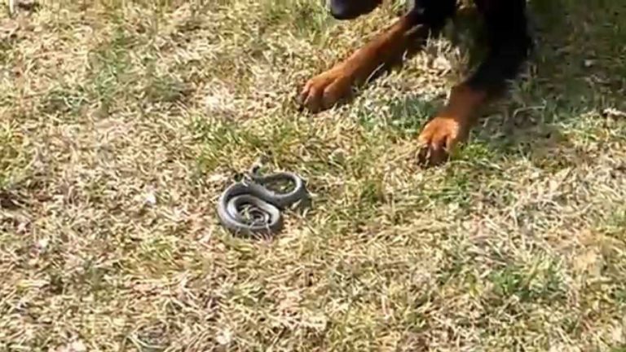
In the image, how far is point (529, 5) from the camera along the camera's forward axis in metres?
4.12

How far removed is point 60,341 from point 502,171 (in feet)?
4.35

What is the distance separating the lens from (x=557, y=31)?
4023 millimetres

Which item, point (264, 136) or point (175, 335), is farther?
point (264, 136)

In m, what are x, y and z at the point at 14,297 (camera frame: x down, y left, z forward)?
(0.31, 0.76, 3.04)

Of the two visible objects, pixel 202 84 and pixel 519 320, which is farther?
pixel 202 84

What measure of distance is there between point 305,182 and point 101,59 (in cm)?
95

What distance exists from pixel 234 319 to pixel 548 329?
2.53ft

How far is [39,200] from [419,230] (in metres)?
1.08

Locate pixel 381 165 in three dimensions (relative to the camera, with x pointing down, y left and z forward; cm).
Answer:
(-3, -20, 343)

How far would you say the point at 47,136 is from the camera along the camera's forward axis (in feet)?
11.8

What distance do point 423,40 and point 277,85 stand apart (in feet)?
1.69

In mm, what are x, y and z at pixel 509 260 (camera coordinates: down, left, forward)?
(219, -511, 3098)

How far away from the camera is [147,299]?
9.93ft

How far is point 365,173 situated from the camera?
3400 millimetres

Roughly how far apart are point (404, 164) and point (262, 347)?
2.66ft

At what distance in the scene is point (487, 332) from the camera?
2.90m

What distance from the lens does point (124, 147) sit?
357cm

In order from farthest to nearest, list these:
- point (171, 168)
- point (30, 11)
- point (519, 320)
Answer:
1. point (30, 11)
2. point (171, 168)
3. point (519, 320)

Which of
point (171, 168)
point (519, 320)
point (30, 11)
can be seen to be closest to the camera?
point (519, 320)

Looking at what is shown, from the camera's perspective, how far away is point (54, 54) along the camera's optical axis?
4004mm

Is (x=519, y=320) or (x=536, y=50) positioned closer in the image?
(x=519, y=320)

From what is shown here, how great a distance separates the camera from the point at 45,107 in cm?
372
